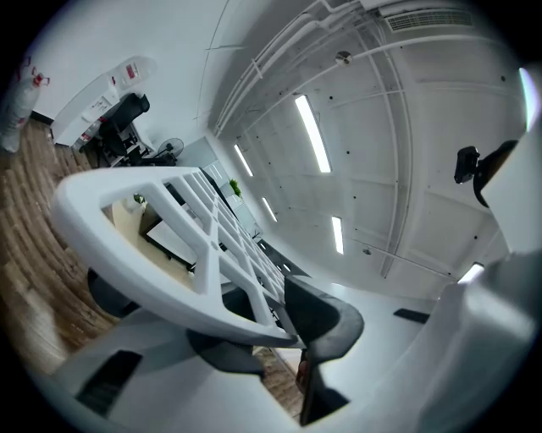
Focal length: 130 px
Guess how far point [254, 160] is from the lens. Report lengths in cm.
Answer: Approximately 486.0 cm
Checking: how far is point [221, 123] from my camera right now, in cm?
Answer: Approximately 323.0 cm
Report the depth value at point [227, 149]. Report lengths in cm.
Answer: Approximately 455.0 cm
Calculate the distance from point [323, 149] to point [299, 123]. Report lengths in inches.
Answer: Approximately 55.9 in
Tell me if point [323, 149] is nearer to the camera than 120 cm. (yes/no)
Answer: No
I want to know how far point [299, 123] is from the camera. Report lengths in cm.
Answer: Approximately 249.3 cm
